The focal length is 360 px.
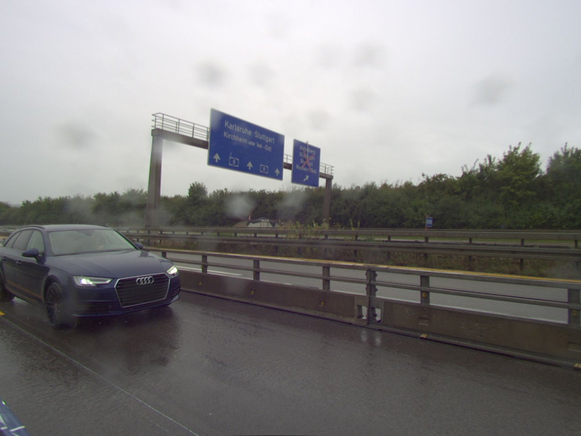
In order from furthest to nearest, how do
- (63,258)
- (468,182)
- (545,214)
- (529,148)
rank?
(468,182)
(529,148)
(545,214)
(63,258)

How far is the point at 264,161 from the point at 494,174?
72.2 ft

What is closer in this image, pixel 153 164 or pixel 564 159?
pixel 153 164

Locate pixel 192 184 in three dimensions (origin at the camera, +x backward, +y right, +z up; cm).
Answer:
(-6279, -1722, 573)

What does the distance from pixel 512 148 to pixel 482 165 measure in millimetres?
2769

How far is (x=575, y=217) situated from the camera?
30135 millimetres

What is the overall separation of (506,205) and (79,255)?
117 feet

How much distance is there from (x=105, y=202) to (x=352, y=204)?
2326 inches

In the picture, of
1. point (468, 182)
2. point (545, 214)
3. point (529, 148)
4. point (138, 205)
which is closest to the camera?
point (545, 214)

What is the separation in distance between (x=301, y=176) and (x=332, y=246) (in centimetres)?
2347

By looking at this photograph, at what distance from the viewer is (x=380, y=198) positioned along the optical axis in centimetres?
4042

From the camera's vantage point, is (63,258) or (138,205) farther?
(138,205)

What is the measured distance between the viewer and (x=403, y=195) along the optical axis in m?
38.5

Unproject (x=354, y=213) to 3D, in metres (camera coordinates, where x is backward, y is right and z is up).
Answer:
(-40.50, 7.05, 0.45)

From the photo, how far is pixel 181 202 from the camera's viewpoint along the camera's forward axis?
6432 cm

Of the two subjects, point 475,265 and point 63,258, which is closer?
point 63,258

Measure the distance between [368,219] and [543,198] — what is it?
15.8 m

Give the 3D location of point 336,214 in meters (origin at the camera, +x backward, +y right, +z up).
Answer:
(-42.72, 5.32, 0.34)

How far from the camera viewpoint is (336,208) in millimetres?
43420

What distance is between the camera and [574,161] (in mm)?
30130

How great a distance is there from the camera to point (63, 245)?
24.1 feet

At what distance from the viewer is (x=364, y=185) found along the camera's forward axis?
45156 millimetres

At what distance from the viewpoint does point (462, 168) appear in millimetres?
38358
